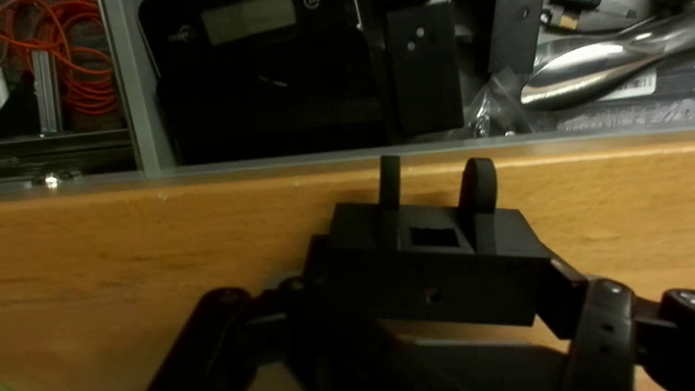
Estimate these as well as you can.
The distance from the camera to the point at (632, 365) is 8 cm.
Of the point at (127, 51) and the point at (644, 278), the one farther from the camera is the point at (127, 51).
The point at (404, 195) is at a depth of 18 cm.
